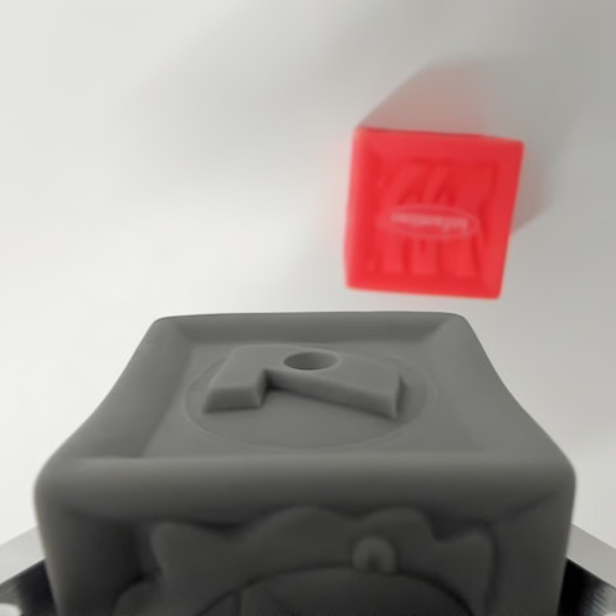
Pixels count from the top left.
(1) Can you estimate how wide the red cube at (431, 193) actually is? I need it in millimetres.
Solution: 55 millimetres
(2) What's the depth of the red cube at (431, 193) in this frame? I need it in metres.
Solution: Its depth is about 0.22 metres.
